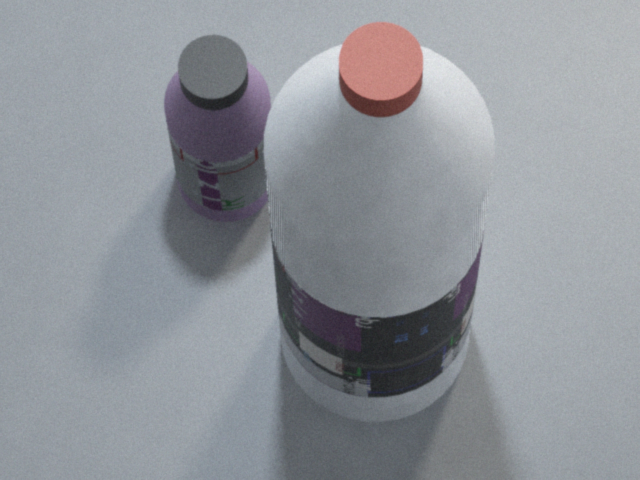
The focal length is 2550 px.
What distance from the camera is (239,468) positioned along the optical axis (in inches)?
45.95

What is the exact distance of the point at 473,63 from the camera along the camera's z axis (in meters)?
1.234

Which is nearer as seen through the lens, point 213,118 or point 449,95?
point 449,95

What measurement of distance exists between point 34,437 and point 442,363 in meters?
0.195

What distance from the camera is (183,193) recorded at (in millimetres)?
1203

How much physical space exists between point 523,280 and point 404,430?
0.092 m

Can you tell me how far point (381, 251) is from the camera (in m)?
0.955

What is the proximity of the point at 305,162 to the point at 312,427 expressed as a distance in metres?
0.257

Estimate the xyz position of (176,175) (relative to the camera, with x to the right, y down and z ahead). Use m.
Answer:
(-0.067, -0.030, 1.196)

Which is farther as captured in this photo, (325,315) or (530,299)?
(530,299)

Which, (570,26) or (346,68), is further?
(570,26)

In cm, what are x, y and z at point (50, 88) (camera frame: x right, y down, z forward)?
(-13.0, -7.3, 123.3)

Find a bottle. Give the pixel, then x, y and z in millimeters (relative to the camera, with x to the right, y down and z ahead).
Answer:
[377,221], at (21, -7, 944)

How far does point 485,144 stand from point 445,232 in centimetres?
3.7

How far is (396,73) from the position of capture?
894 mm

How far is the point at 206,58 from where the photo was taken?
1096mm

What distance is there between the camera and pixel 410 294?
1.007 m

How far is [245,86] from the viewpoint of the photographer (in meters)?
1.101
